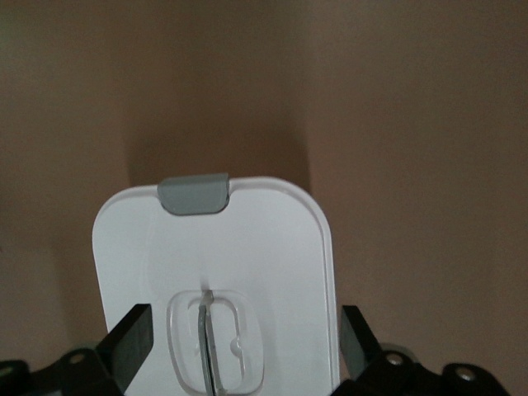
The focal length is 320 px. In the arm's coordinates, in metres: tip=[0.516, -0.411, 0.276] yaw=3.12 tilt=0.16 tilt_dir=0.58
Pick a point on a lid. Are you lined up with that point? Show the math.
Lid: at (272, 248)
Spot straight below the gripper: (273, 247)
Error right in the picture ≈ -0.001 m
Error up in the picture ≈ -0.001 m
Picture right, in the arm's axes = (cos(yaw), sin(yaw)) = (cos(3.12), sin(3.12)) = (-1.000, 0.022)
Picture up, in the arm's axes = (-sin(yaw), cos(yaw)) = (-0.022, -1.000)
Move = error right × picture right + error up × picture up = -0.001 × (-1.000, 0.022) + (-0.001) × (-0.022, -1.000) = (0.001, 0.001) m
Goal = tip + move = (0.516, -0.411) + (0.001, 0.001) = (0.517, -0.410) m
Length of the move = √(0.001² + 0.001²) = 0.001 m
Lined up (within 0.02 m)? 0.001 < 0.02, so yes
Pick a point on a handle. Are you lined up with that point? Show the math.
Handle: at (211, 347)
Spot straight below the gripper: (273, 247)
Error right in the picture ≈ -0.064 m
Error up in the picture ≈ -0.107 m
Picture right, in the arm's axes = (cos(yaw), sin(yaw)) = (cos(3.12), sin(3.12)) = (-1.000, 0.022)
Picture up, in the arm's axes = (-sin(yaw), cos(yaw)) = (-0.022, -1.000)
Move = error right × picture right + error up × picture up = -0.064 × (-1.000, 0.022) + (-0.107) × (-0.022, -1.000) = (0.066, 0.106) m
Goal = tip + move = (0.516, -0.411) + (0.066, 0.106) = (0.582, -0.305) m
Length of the move = √(0.066² + 0.106²) = 0.125 m
Lined up (within 0.02 m)? 0.125 ≥ 0.02, so no
